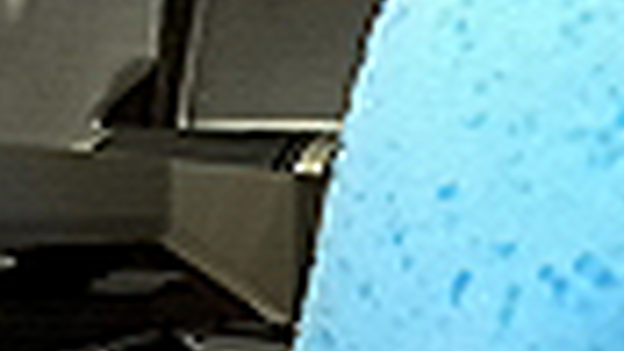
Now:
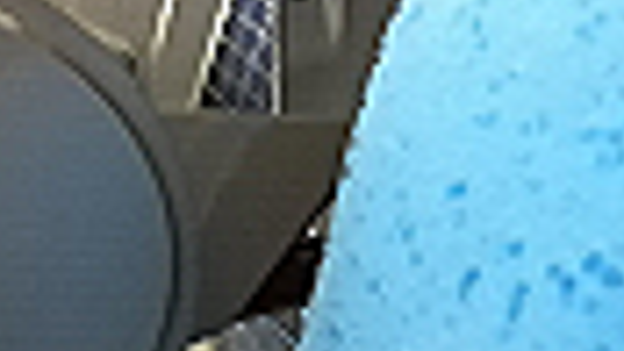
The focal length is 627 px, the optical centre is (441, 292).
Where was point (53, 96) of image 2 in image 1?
out of view
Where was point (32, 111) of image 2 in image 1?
out of view
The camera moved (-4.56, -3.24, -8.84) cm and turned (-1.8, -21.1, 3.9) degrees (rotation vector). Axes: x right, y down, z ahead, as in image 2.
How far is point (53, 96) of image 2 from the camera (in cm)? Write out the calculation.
Match in image 1: out of view, so can't triangulate
Depth by eye ~ 13.0 cm
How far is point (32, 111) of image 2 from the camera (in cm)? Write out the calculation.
Match in image 1: out of view, so can't triangulate
Depth by eye ~ 12.8 cm
